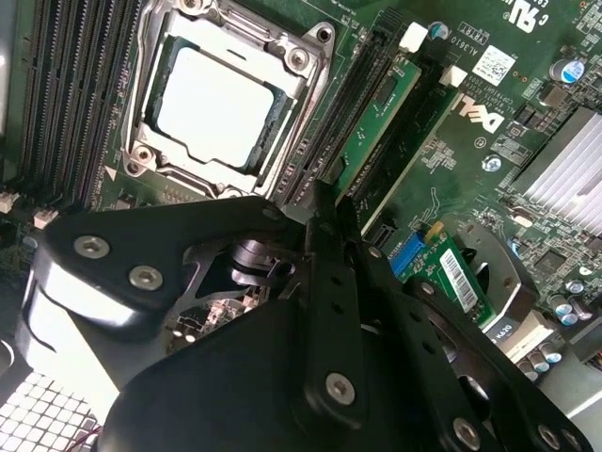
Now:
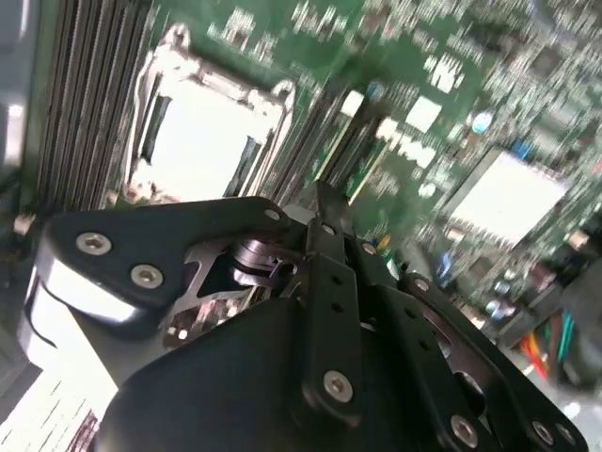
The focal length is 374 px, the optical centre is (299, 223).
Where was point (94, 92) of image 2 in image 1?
[89, 37]
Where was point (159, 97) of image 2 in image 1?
[168, 41]
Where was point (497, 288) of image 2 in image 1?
[568, 287]
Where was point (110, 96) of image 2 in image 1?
[109, 39]
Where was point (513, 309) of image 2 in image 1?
[588, 314]
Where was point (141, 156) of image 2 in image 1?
[145, 120]
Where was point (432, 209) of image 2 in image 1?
[495, 189]
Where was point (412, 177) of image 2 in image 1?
[474, 148]
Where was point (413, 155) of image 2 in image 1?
[478, 117]
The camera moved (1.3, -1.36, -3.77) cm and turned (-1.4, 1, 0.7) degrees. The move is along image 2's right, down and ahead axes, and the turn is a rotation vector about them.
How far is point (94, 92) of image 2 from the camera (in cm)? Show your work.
Same point in image 1: (89, 37)
Lens distortion: small
With the camera's turn undone = (89, 37) rotated by (1.4, -1, -0.7) degrees = (75, 26)
Disparity in y = 26 - 92 = -66 px
Pixels from centre = 26 - 223 = -197 px
Depth = (focal length * move down - pixels from centre * move ahead) / disparity = (374 * (-1.36) - (-197) * (-3.77)) / (-66) = (-508.64 - 742.69) / (-66) = -1251.33 / (-66) = 19.0 cm
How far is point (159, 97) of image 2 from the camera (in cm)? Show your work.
Same point in image 1: (168, 41)
Lens distortion: small
With the camera's turn undone = (168, 41) rotated by (1.4, -1, -0.7) degrees = (157, 30)
Disparity in y = 30 - 97 = -67 px
Pixels from centre = 30 - 223 = -193 px
Depth = (focal length * move down - pixels from centre * move ahead) / disparity = (374 * (-1.36) - (-193) * (-3.77)) / (-67) = (-508.64 - 727.61) / (-67) = -1236.25 / (-67) = 18.5 cm
